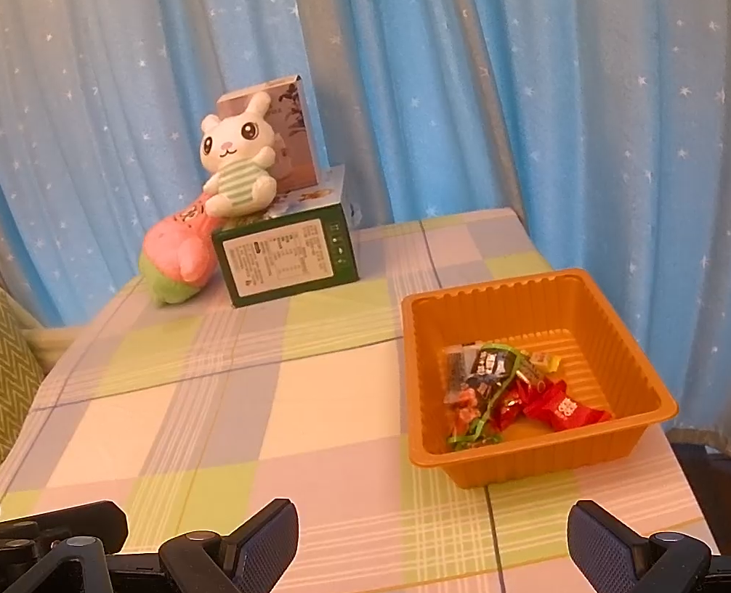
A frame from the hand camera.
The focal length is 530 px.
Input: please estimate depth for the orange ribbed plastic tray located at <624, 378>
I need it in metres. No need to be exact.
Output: 0.44
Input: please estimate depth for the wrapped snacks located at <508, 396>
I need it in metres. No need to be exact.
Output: 0.49
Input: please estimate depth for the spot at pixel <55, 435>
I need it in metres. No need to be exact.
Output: 0.64
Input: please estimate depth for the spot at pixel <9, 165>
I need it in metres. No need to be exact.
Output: 1.32
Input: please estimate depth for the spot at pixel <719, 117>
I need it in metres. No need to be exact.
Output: 0.82
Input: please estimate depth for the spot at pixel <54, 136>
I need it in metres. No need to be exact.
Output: 1.25
